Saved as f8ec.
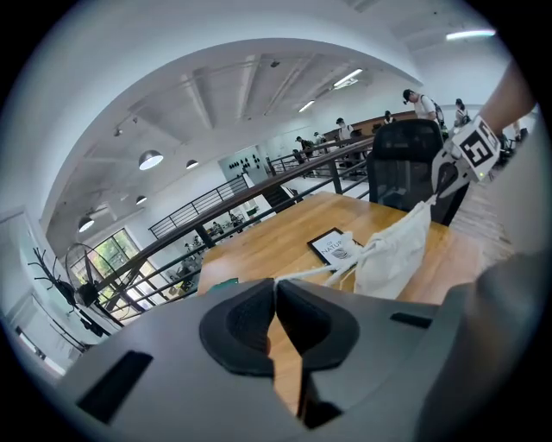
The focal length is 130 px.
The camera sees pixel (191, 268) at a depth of 5.16 m.
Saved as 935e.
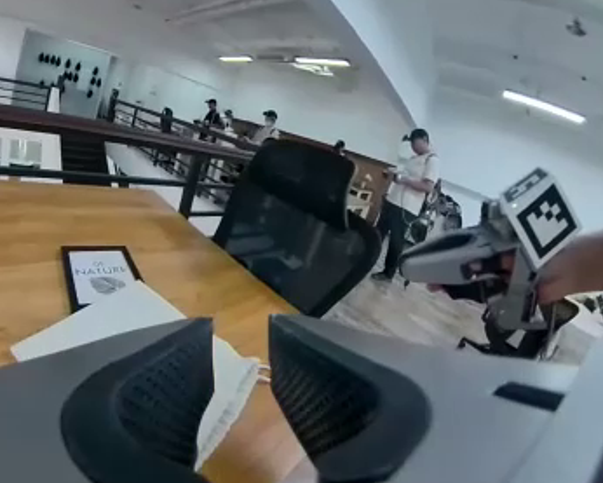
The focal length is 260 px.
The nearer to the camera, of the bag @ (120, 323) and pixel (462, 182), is the bag @ (120, 323).
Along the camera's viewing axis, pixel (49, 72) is 3.19 m out.
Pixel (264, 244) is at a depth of 0.76 m.
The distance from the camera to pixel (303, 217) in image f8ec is 0.75 m.
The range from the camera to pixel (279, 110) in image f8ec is 5.52 m.
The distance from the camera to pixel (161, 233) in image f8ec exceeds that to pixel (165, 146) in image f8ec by 1.60 m.
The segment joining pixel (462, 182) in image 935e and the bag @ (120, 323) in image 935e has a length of 5.49 m.
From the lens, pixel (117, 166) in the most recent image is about 4.43 m away.
